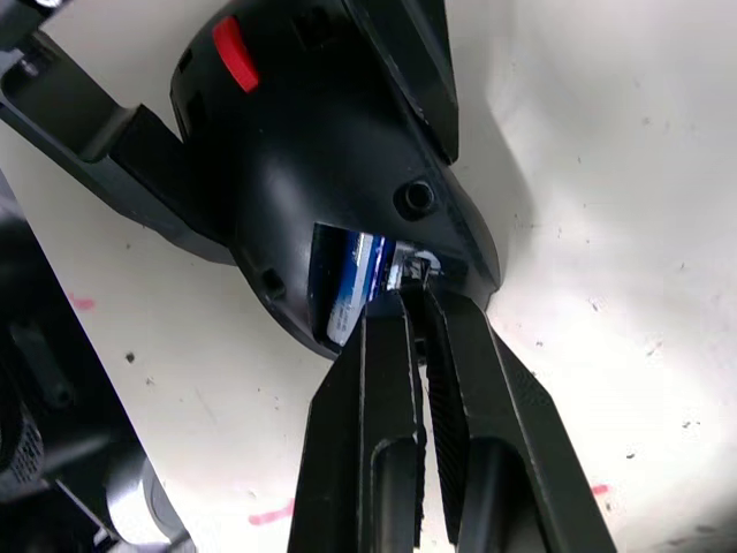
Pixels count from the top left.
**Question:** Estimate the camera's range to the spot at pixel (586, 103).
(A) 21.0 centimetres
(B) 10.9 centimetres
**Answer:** B

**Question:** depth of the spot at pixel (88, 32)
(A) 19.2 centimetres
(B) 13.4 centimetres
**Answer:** B

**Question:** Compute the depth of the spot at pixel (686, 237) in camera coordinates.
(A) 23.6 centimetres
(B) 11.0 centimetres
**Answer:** B

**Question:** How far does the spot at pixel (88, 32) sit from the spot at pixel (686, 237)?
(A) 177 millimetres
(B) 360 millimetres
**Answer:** A

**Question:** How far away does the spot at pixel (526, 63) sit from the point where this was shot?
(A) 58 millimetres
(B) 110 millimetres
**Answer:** B

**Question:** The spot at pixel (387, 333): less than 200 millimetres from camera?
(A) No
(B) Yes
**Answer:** B

